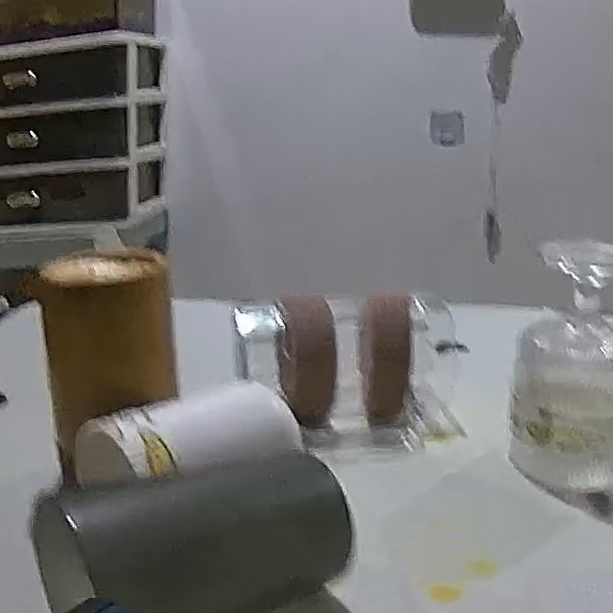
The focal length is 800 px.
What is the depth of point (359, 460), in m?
0.459
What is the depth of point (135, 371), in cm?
38.5
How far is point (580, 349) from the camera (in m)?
0.410
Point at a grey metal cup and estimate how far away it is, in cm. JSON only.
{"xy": [192, 554], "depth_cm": 27.6}
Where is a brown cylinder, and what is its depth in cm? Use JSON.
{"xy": [103, 302], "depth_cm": 36.3}
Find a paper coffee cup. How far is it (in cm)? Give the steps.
Location: (234, 423)
Opposite edges: (74, 456), (291, 411)
Size in pixels = sqrt((291 - 74)^2 + (456 - 411)^2) = 222 px
Physical size: about 10.9 cm
Distance = focal length * physical size / size in pixels = 800 * 10.9 / 222 = 39.3 cm
